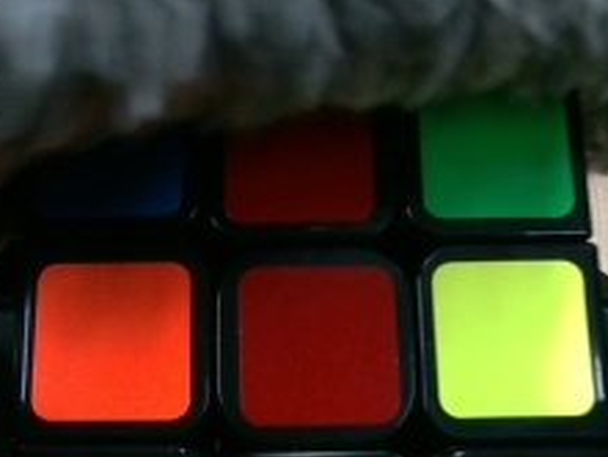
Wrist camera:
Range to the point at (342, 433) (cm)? Relative to the camera, the point at (342, 433) sits at a depth of 6.8cm.
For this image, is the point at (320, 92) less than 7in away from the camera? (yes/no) Yes.
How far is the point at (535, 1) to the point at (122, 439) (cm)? Between the point at (535, 1) and the point at (122, 439), the distance is 6.8cm.
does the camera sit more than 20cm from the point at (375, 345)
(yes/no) No.
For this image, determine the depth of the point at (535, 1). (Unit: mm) The point at (535, 1) lies at roughly 72mm from the camera.
